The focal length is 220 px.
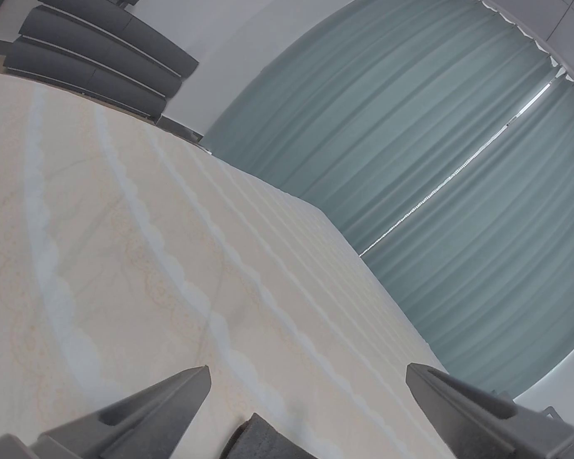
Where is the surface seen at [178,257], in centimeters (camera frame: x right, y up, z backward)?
(-8.1, -1.9, -15.2)

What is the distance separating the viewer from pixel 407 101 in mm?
1258

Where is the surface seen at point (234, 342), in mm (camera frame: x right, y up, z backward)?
(-36, -73, -130)

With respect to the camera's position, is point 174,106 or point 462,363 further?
point 174,106

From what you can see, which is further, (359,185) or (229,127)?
(229,127)

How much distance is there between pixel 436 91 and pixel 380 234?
1.096 meters

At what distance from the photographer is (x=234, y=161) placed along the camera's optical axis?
5.842 ft

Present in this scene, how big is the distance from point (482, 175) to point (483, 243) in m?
0.436

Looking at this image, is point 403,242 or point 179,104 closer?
point 403,242

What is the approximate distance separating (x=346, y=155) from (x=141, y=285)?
1496mm

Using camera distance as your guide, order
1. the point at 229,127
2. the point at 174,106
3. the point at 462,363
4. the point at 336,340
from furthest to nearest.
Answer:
1. the point at 229,127
2. the point at 174,106
3. the point at 462,363
4. the point at 336,340

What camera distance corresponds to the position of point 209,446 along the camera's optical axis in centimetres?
6.5

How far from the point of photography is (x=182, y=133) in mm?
1687

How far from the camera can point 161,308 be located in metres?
0.110

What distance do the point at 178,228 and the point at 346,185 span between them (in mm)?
1359

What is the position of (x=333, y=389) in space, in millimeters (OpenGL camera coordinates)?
(39, -140, -155)

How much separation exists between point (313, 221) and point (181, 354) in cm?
63.9

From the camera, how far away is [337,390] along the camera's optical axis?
15.7 centimetres

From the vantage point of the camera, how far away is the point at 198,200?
0.781 ft

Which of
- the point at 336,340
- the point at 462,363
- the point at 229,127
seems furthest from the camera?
the point at 229,127

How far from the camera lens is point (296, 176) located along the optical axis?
5.119 ft

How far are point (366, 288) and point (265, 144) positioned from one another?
1434 mm

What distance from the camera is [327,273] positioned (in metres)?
0.397
